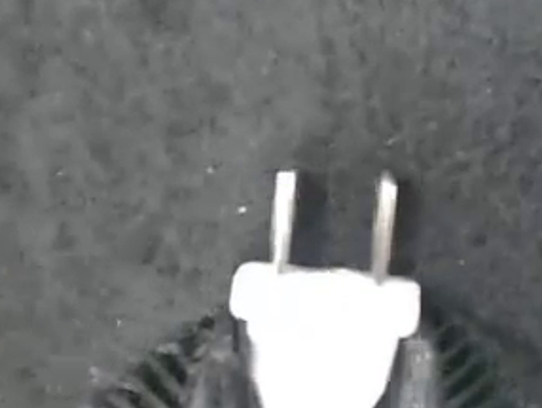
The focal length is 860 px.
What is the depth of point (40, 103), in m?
0.110
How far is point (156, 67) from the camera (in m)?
0.107
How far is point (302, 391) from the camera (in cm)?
10.8
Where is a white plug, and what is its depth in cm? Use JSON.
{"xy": [326, 329], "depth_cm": 10.7}
